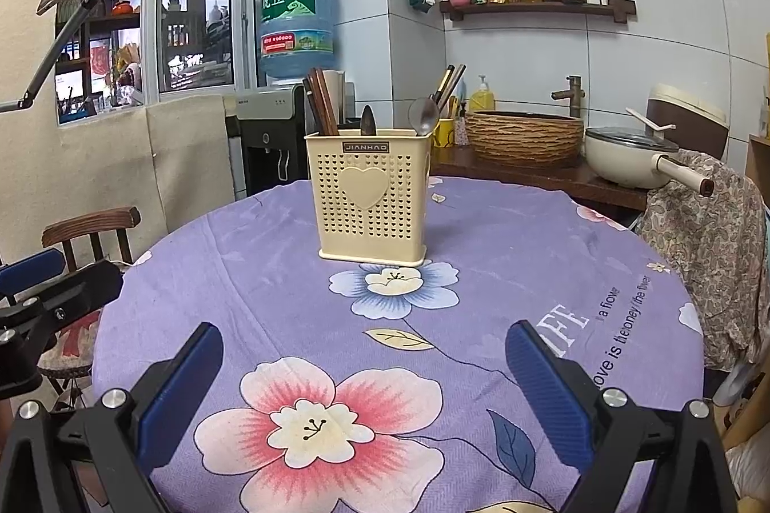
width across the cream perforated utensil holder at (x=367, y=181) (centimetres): 13.3
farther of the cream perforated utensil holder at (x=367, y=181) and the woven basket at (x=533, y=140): woven basket
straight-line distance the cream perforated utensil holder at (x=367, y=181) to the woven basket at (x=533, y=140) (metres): 0.667
